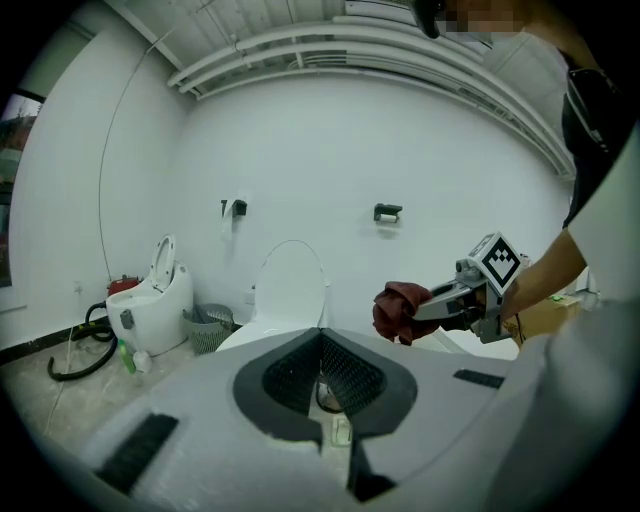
Q: From this vantage point, how far off is the toilet at (289, 289)? Report lengths in inches.
A: 28.7 in.
